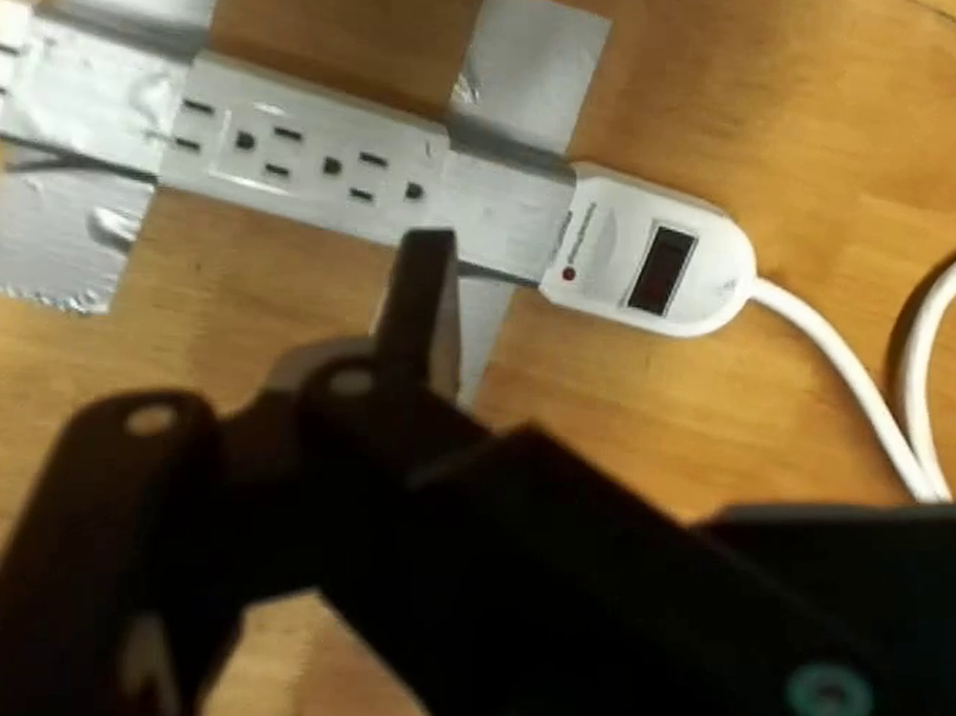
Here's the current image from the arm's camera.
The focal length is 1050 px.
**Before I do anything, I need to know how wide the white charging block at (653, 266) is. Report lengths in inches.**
2.1 inches

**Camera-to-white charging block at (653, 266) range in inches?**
15.0 inches

